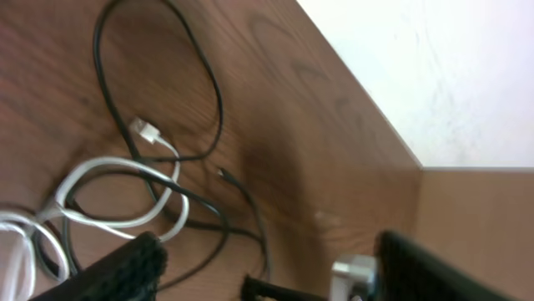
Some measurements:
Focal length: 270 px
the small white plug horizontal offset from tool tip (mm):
left 121
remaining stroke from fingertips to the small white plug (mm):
178
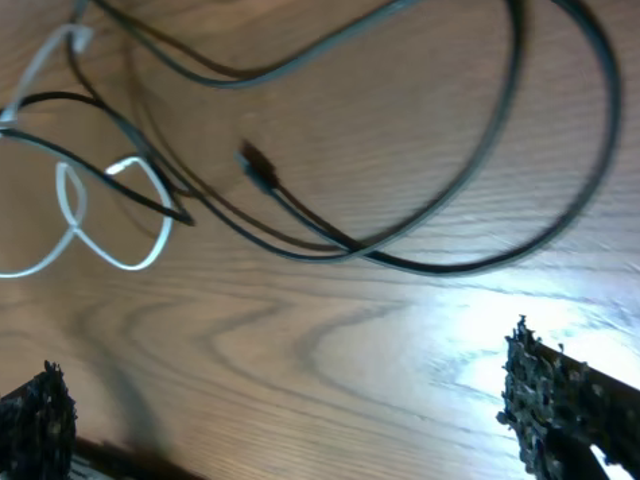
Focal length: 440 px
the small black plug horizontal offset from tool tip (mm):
left 10
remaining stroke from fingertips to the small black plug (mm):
203
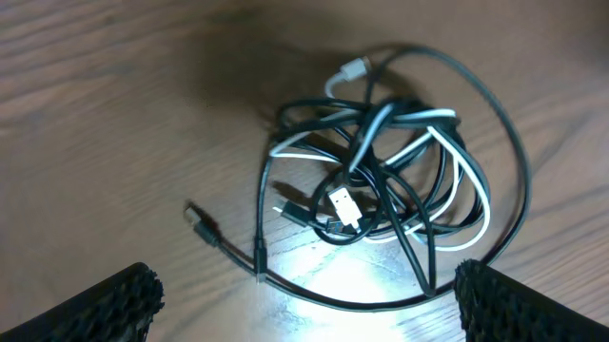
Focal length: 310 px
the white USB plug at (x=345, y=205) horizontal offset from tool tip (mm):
right 26
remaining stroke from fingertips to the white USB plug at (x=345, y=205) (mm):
101
